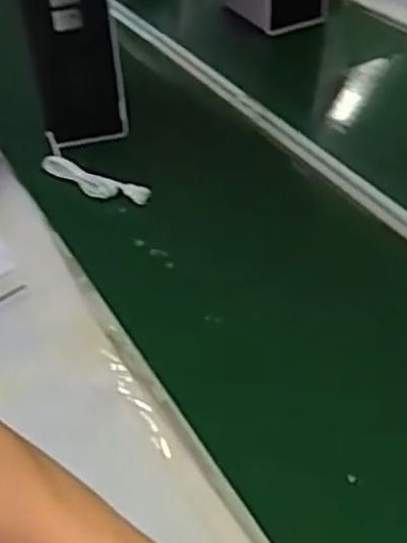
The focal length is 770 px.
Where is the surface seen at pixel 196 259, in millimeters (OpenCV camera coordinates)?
(-11, -16, 1082)

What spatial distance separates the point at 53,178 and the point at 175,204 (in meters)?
0.239

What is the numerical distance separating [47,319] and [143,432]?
222mm

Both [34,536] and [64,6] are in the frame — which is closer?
[34,536]

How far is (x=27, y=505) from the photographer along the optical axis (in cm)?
43.3

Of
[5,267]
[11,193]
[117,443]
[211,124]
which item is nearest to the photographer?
[117,443]

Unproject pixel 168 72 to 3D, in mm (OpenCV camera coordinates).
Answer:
(-71, -403, 1561)

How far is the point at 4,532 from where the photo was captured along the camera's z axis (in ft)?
1.427

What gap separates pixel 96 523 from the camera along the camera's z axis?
0.436m

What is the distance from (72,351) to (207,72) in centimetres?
87.2

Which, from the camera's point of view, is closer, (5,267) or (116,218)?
(5,267)

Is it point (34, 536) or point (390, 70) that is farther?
point (390, 70)

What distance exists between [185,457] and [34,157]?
0.717m

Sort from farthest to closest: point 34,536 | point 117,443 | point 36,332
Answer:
1. point 36,332
2. point 117,443
3. point 34,536

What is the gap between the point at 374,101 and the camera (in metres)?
1.775

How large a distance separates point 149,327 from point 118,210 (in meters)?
0.269

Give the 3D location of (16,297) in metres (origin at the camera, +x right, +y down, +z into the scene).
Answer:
(-0.247, 0.035, 1.010)

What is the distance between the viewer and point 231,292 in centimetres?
100.7

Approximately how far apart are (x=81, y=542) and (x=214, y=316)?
1.897 ft

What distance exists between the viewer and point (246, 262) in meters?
1.029

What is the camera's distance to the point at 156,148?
135.4cm

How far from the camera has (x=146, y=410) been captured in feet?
2.810

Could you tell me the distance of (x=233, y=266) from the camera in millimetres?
1039
